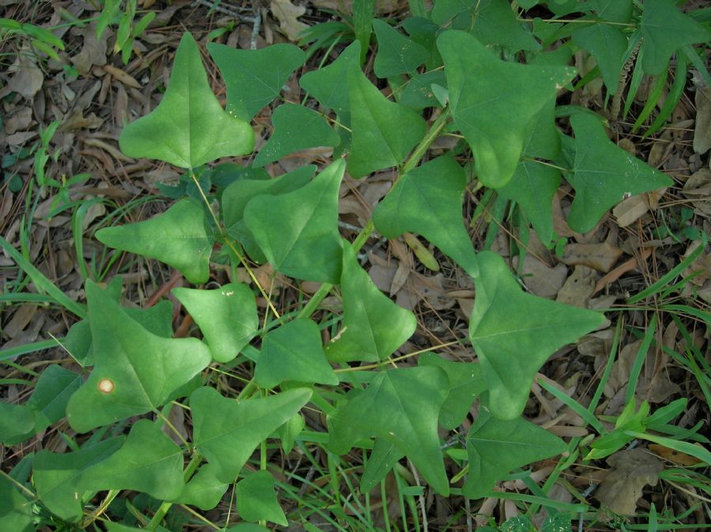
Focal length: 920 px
Let's figure out how wide the arrowhead-shaped leaf at <517, 333> is. No need to be exact. 3 inches or so.
How far from the arrowhead-shaped leaf at <517, 333> is the vine stem at <370, 225>? No need to be exact. Roughly 4 inches.
